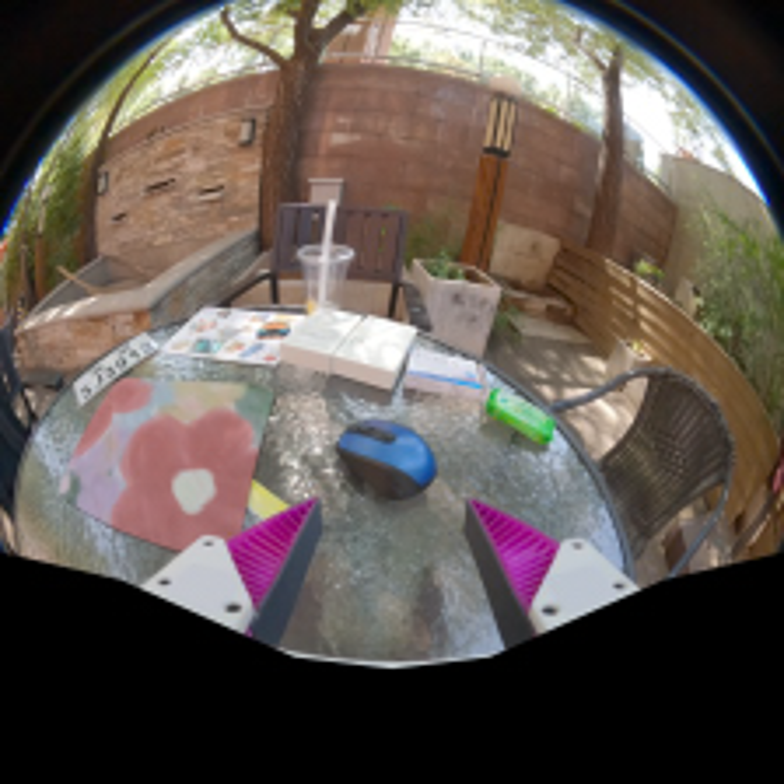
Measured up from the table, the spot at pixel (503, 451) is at 0.0 centimetres.
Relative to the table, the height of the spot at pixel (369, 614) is 0.0 centimetres.
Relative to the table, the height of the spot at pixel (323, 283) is 7.0 centimetres.
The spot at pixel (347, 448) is 2.0 centimetres above the table.
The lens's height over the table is 22.3 centimetres.
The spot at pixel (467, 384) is 1.8 centimetres above the table.
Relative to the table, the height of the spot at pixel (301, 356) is 1.8 centimetres.
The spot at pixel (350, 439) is 2.2 centimetres above the table.
